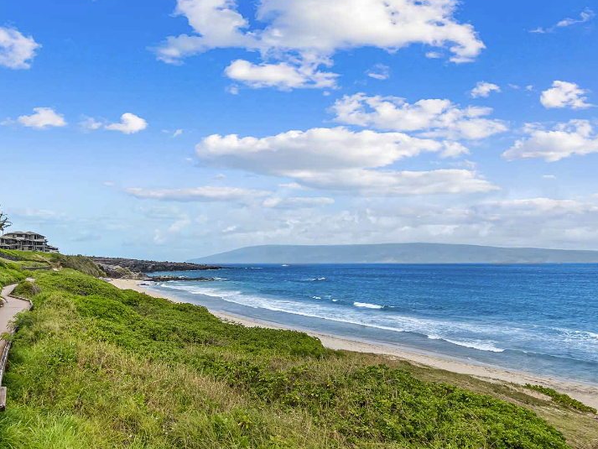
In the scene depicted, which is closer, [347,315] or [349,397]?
[349,397]

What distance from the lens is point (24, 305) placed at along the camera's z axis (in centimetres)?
2153

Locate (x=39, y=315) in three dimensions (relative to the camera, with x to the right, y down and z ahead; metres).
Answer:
(-9.68, 3.38, 15.41)

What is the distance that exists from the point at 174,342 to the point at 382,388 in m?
8.44

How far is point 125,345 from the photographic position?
13.5 m

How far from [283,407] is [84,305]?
14.1 meters

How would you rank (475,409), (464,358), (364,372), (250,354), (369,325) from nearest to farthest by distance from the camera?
(475,409) < (364,372) < (250,354) < (464,358) < (369,325)

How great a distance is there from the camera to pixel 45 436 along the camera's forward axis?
271 inches

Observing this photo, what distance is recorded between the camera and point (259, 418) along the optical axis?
816cm

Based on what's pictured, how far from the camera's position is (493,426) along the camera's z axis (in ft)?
28.0

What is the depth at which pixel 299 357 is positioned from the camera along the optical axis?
679 inches

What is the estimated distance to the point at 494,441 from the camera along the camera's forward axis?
8.05 metres

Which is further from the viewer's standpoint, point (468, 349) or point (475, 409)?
point (468, 349)

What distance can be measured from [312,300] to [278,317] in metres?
19.1

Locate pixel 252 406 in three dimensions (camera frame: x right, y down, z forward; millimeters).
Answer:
(-1019, 3959, 9236)

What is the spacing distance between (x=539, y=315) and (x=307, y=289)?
41.6 m

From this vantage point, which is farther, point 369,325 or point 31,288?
point 369,325

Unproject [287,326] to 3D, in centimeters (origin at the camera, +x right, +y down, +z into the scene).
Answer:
(-103, 846, 3502)

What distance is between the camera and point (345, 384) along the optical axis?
11024 millimetres

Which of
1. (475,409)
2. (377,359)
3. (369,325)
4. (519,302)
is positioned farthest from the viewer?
(519,302)

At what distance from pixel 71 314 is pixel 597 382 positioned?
25.1 metres

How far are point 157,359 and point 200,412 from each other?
13.9 feet

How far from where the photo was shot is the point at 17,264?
46627 mm
